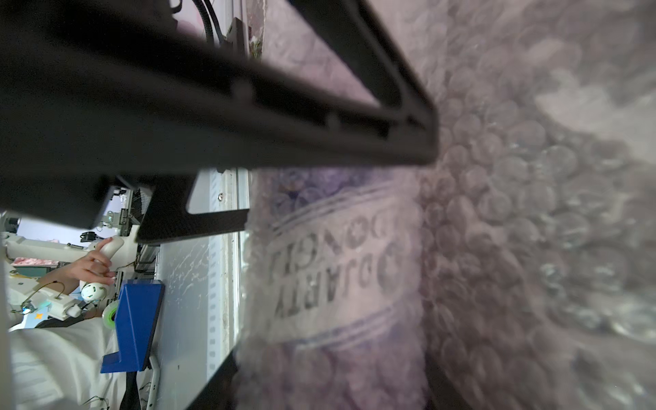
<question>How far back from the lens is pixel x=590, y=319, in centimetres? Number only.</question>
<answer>6.1</answer>
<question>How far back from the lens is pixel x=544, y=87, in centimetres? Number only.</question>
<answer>7.4</answer>
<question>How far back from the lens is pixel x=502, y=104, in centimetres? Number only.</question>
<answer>8.2</answer>
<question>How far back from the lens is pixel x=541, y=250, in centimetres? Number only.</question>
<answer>7.0</answer>
